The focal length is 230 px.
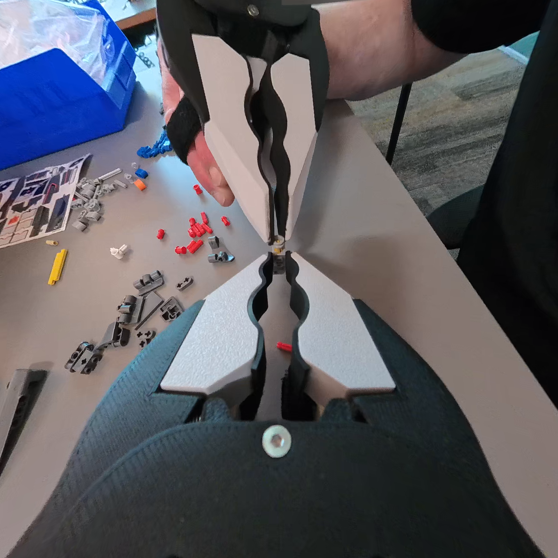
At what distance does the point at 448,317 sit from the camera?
155mm

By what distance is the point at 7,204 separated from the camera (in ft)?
1.086

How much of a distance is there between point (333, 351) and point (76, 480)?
6.6cm

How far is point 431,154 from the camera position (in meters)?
1.224

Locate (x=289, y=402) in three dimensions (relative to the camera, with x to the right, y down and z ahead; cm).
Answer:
(0.7, 7.9, 15.0)

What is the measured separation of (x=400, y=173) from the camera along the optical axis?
1212 mm

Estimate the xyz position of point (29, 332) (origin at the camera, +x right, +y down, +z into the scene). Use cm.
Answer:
(-23.2, 5.0, 21.8)

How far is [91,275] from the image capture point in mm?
237

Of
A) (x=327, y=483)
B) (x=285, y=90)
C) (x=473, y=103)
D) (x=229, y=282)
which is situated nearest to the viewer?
(x=327, y=483)

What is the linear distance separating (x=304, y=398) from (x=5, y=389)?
25.0 cm

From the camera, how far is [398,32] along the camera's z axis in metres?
0.244

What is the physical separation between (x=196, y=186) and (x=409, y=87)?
87.1 centimetres

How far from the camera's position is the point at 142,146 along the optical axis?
0.337 m

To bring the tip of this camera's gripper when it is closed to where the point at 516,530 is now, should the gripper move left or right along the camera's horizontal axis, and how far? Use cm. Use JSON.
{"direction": "right", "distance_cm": 4.2}

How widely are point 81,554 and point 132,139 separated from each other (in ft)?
1.459

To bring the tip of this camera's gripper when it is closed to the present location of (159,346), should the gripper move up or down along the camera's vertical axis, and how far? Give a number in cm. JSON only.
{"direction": "down", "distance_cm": 3.7}

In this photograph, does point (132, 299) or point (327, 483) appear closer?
point (327, 483)

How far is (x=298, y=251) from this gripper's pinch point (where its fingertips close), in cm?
5.4

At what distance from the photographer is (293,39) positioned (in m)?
0.131

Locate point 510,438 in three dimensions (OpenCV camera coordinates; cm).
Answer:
(12.1, 8.3, 12.3)

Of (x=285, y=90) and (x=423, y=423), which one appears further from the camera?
(x=285, y=90)

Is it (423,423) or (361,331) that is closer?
(423,423)

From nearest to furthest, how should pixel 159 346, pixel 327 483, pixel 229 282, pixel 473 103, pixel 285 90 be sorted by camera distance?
pixel 327 483
pixel 159 346
pixel 229 282
pixel 285 90
pixel 473 103

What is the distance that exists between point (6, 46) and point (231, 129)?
493mm

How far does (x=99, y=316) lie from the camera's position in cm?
21.1

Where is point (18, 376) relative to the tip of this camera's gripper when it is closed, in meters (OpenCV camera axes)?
(-0.201, 0.091, 0.029)

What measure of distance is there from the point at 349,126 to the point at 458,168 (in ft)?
4.088
